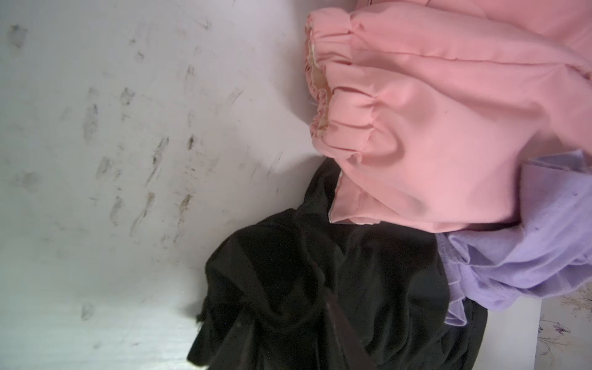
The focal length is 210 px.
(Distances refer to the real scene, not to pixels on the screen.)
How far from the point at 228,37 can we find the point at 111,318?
136 mm

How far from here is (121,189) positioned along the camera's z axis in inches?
3.52

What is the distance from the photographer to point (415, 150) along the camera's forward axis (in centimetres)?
10.2

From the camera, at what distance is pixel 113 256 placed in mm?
88

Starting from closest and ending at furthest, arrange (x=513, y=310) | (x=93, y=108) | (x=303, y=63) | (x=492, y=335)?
(x=93, y=108) < (x=303, y=63) < (x=492, y=335) < (x=513, y=310)

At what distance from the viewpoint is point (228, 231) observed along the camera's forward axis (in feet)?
0.371

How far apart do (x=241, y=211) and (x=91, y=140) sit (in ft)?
0.227

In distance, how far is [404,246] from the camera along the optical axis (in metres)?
0.148

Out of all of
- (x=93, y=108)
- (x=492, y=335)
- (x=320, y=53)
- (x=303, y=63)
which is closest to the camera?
(x=93, y=108)

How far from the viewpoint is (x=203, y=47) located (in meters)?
0.104

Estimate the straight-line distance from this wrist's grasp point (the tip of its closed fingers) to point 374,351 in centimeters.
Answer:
7.9

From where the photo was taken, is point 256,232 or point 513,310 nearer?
point 256,232

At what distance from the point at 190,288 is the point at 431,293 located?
0.160 meters

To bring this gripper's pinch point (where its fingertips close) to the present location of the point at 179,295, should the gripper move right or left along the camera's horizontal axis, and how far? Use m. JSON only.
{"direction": "left", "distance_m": 0.055}

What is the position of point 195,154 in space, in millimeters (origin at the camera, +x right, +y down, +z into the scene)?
(-48, -13, 104)

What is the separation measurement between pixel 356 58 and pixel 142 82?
10.5 cm

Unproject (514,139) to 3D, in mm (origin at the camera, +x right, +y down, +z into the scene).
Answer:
(131, -24, 122)

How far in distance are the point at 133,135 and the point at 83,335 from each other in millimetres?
80

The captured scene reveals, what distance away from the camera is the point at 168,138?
98 mm

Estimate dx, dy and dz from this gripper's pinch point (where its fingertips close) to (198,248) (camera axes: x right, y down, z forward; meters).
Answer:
(-0.047, -0.019, 0.011)

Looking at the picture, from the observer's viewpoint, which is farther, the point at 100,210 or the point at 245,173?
the point at 245,173

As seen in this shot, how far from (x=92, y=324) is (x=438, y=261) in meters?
0.202

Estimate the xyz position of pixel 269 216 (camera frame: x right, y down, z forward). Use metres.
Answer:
(-0.014, 0.019, 0.125)

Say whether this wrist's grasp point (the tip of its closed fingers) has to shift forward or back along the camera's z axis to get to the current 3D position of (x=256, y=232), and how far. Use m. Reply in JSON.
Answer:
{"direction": "forward", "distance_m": 0.021}

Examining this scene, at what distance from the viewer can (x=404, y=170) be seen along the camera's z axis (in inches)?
4.18

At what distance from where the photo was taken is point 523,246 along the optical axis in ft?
0.466
